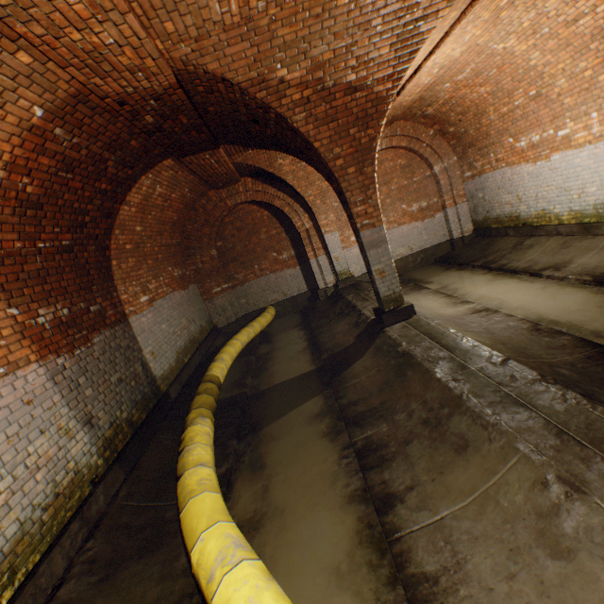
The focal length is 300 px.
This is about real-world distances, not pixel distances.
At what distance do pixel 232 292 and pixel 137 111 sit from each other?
296 inches

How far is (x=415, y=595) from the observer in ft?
6.84

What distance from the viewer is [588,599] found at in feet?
5.46

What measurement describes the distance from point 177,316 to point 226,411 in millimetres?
3338

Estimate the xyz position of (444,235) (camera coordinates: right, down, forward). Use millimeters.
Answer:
(5123, -2384, 10820)

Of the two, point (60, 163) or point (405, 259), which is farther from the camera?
point (405, 259)

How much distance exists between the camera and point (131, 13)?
2408mm

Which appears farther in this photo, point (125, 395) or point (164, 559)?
point (125, 395)

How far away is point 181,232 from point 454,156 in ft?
29.7

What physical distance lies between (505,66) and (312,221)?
227 inches

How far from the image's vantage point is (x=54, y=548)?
290 centimetres

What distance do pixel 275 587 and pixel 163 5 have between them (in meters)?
4.54

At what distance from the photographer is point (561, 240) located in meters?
7.02

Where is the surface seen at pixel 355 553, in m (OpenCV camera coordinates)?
(0.46, 2.16, 2.60)

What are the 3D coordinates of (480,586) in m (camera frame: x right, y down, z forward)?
(1.17, 1.86, 1.98)

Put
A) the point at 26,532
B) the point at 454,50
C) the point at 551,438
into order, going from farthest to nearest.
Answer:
the point at 454,50, the point at 26,532, the point at 551,438

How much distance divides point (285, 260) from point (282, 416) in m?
6.82

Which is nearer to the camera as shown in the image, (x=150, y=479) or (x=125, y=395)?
(x=150, y=479)

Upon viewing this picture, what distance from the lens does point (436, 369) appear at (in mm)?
3861

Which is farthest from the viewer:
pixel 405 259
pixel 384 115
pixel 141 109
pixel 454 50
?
pixel 405 259

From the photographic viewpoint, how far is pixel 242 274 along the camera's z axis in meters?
10.9

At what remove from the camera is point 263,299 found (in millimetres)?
11117

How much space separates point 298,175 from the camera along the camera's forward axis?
8.80 m
